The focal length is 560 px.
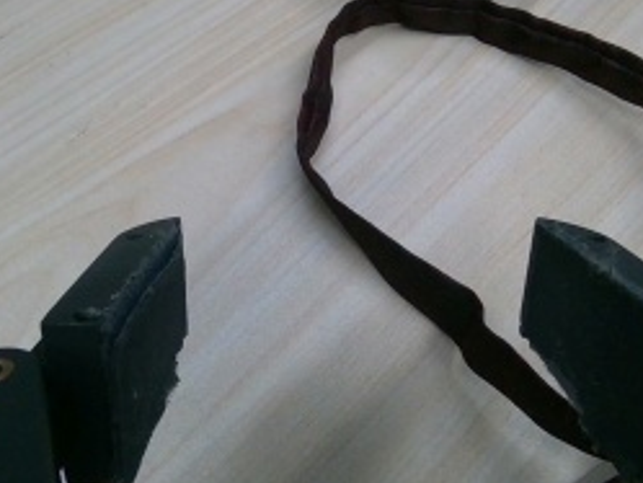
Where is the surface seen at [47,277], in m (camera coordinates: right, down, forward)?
(-0.075, 0.010, 0.153)

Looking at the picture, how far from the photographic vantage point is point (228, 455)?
13.2 cm

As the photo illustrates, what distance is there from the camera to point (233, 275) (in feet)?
0.502

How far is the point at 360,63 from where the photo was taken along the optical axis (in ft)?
0.618

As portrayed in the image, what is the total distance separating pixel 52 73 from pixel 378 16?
11.4cm

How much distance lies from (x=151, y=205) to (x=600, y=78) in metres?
0.147

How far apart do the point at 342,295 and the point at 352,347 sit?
0.014 m

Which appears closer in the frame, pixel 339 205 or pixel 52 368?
pixel 52 368

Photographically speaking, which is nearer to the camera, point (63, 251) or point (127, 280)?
point (127, 280)

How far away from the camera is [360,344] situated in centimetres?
14.4

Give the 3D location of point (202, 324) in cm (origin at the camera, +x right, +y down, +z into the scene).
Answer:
(-3.1, 2.2, 14.7)

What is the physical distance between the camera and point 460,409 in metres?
0.137

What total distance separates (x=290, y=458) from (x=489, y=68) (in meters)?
0.137

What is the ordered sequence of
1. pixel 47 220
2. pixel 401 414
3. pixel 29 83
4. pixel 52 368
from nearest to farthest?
1. pixel 52 368
2. pixel 401 414
3. pixel 47 220
4. pixel 29 83

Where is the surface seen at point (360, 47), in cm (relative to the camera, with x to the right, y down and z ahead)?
(1.3, -6.7, 19.2)

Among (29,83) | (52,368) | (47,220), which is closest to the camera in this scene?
(52,368)

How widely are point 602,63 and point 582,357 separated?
0.130 metres

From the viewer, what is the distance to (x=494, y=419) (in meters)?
0.136

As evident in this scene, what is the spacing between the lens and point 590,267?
8.2cm

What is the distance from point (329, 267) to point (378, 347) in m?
0.025

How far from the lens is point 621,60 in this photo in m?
0.178

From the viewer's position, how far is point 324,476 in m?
0.130

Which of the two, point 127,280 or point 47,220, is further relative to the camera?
point 47,220
